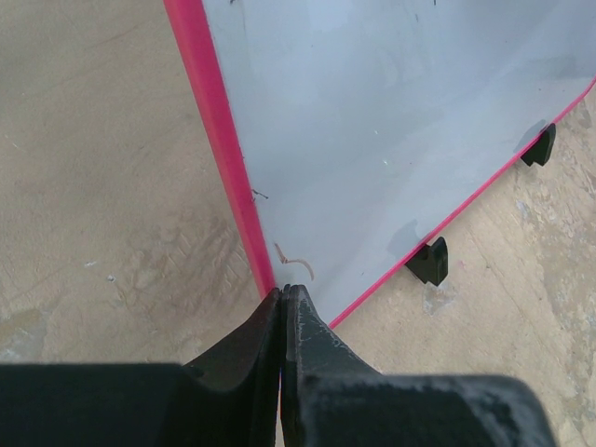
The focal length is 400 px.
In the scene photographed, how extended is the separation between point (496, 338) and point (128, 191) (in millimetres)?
252

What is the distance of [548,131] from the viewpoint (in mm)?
302

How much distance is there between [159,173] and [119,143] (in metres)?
0.029

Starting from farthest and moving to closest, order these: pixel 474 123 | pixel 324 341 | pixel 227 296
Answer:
pixel 227 296 > pixel 474 123 > pixel 324 341

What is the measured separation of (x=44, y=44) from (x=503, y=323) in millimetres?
346

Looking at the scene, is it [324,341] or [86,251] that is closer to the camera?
[324,341]

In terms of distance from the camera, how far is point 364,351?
0.235 metres

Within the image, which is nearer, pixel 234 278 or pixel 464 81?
pixel 464 81

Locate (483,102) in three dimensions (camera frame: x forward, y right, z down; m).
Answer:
(0.188, 0.089, -0.058)

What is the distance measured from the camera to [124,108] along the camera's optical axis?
0.248 m

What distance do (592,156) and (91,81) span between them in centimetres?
41.3

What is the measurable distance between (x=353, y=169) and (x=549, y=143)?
0.245m

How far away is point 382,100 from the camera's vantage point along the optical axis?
0.131 meters

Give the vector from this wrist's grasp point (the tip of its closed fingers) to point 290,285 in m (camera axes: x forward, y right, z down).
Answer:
(0.008, 0.000, -0.001)

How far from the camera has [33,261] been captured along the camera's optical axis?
20.5 centimetres

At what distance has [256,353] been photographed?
86 mm

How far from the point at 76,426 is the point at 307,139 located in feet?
0.319

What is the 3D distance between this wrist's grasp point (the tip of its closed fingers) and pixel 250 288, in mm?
86

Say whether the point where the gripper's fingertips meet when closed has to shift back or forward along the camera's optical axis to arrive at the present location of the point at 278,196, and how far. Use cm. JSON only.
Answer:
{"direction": "back", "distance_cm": 2.3}

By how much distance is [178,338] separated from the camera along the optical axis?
0.211m

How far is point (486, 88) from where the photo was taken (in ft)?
0.596

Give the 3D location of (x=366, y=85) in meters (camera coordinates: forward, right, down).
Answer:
(0.120, 0.021, -0.042)

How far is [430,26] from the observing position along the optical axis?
0.409 feet

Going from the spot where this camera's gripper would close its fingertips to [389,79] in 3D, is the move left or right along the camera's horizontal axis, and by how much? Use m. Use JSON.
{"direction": "right", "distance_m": 0.032}

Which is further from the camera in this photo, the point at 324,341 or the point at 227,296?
the point at 227,296

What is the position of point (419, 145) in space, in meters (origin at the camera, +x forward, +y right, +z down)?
(0.168, 0.052, -0.033)

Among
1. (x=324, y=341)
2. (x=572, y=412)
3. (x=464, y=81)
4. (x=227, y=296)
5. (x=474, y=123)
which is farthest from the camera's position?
(x=572, y=412)
